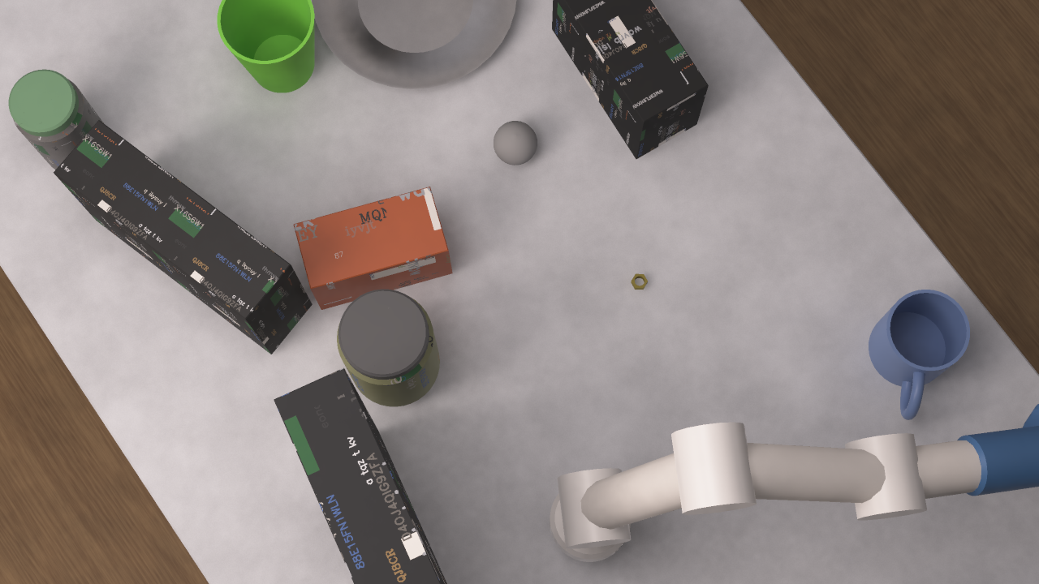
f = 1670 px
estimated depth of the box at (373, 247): 1.42 m.
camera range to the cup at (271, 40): 1.55 m.
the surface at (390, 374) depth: 1.35 m.
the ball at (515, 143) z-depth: 1.49 m.
